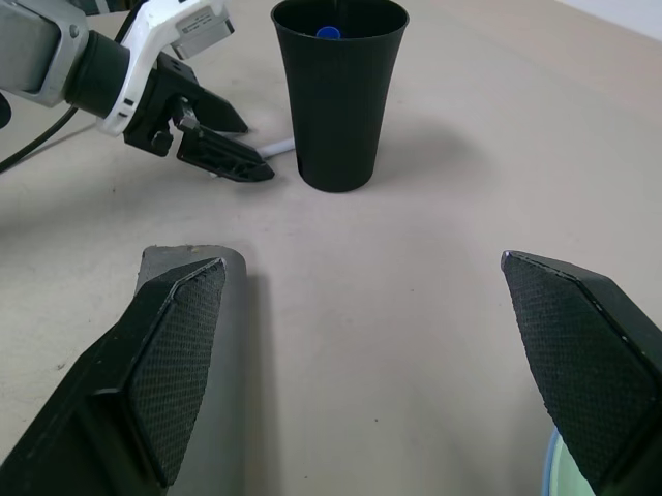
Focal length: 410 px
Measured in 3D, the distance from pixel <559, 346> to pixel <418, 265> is 182 millimetres.
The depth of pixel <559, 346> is 78 millimetres.
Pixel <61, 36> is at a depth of 221 millimetres.
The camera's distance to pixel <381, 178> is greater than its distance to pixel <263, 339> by 98 millimetres.
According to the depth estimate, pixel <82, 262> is 268 millimetres from the camera.
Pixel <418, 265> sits 259 millimetres from the camera.
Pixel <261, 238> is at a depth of 278 millimetres.
